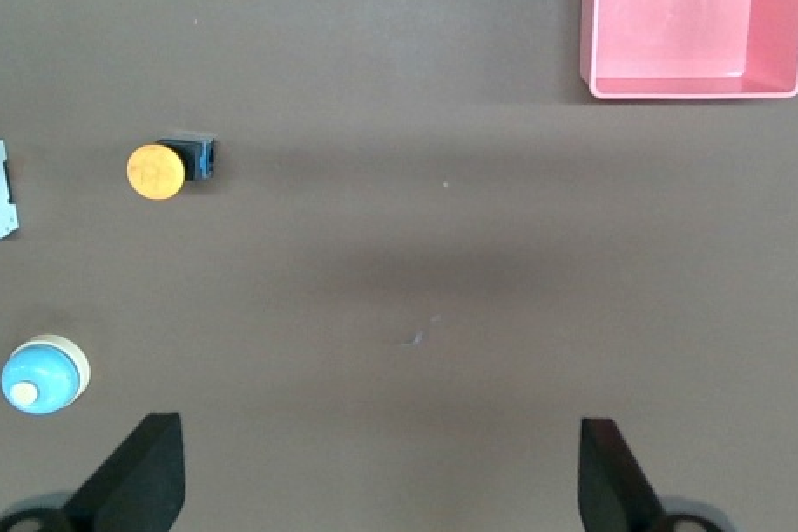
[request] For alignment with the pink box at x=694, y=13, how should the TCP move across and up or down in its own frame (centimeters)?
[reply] You'd move 21.3 cm right and 15.2 cm up.
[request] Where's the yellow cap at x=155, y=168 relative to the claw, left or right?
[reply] I'd say left.
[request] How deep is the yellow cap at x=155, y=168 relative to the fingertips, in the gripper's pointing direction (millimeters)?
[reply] It's 305 mm.
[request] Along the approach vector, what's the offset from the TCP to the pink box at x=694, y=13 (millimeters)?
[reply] Approx. 365 mm.
